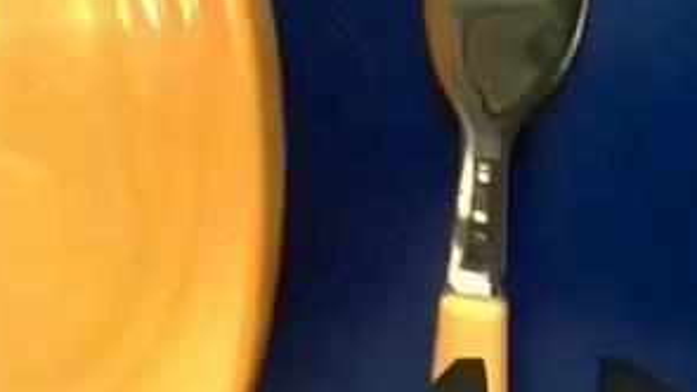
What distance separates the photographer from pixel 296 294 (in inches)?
5.66

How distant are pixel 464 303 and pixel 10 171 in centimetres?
9.3

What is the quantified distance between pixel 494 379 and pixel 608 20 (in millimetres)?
59

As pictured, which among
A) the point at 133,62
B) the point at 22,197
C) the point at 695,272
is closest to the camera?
the point at 695,272

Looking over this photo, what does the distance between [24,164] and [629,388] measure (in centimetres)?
12.1

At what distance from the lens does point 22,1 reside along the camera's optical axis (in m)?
0.14

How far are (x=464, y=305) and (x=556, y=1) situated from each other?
48mm

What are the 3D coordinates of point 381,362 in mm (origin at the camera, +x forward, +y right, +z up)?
(140, 6, -31)

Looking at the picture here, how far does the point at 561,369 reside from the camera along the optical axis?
12.4 cm

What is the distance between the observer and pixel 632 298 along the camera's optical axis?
11.5 cm

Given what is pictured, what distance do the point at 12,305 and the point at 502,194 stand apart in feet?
0.36

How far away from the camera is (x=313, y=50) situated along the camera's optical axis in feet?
0.42

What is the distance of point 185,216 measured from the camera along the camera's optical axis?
140mm

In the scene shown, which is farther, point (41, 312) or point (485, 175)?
point (41, 312)

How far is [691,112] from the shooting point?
10.4cm

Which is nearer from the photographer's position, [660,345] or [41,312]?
[660,345]

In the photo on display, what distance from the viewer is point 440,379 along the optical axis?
94 mm

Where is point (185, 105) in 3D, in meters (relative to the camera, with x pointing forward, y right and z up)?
(0.133, -0.026, 0.015)

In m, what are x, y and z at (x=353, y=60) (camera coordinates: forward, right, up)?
(0.125, 0.001, 0.021)

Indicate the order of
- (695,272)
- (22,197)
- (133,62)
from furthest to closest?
(22,197), (133,62), (695,272)

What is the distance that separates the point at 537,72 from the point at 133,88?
69 mm

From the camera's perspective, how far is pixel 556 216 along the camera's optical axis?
117mm
